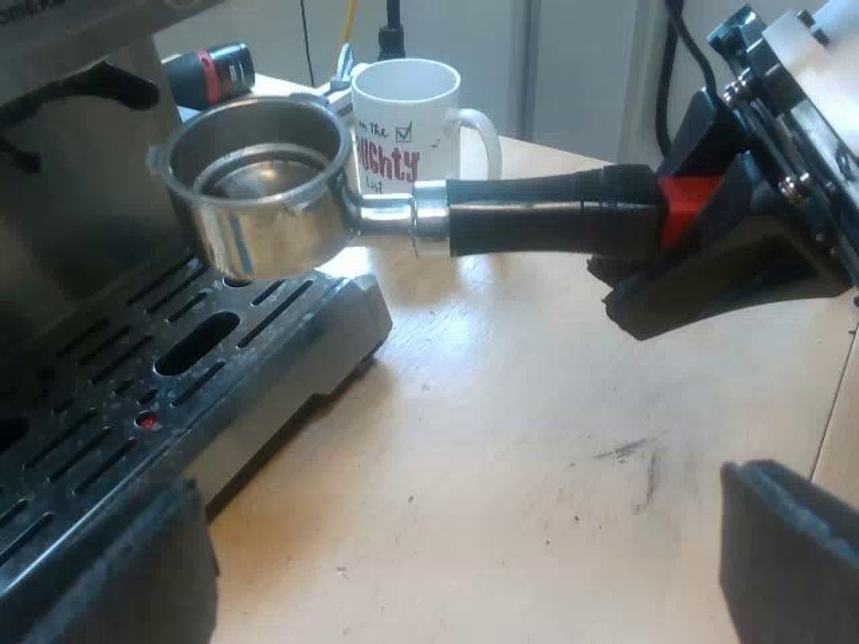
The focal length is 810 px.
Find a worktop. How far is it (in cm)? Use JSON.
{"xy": [537, 430], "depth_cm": 46.1}
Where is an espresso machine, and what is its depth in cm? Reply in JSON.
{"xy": [67, 175], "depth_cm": 42.3}
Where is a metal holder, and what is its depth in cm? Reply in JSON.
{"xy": [269, 235], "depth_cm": 26.2}
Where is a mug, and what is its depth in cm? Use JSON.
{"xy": [410, 128], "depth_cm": 58.2}
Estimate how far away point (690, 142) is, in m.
0.274
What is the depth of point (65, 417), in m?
0.390
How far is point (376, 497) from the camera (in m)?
0.425
